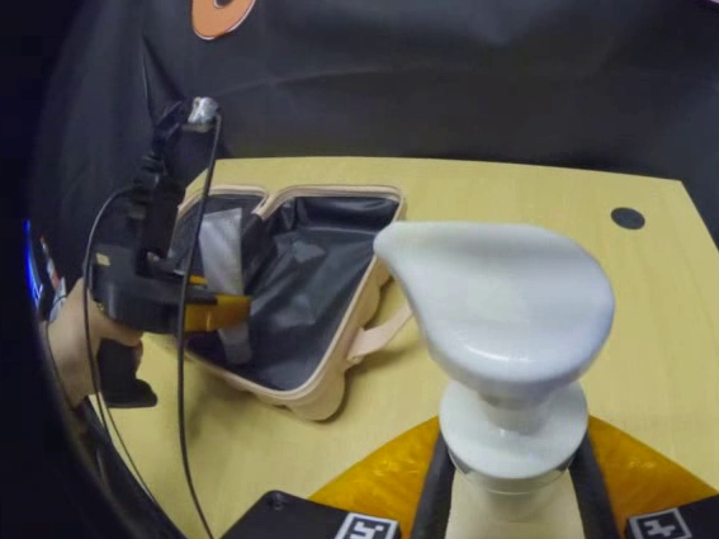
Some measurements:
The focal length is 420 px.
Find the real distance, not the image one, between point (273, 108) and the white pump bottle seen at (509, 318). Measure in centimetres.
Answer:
Close to 84.3 centimetres.
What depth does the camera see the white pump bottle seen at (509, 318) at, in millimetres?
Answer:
Maybe 70 millimetres.
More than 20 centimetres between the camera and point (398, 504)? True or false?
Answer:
false
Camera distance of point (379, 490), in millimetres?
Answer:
Depth: 96 millimetres.
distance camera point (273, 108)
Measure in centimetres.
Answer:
Maybe 79.2 centimetres.
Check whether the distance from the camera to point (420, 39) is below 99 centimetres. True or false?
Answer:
true
